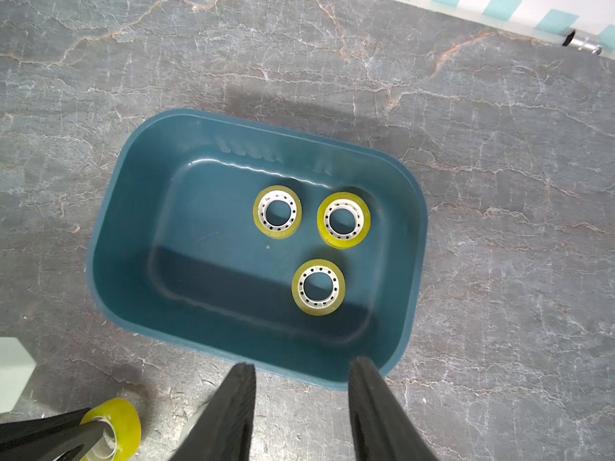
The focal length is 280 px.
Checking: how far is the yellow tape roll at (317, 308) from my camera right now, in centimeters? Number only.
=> 24.7
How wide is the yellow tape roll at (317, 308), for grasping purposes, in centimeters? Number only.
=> 4.8
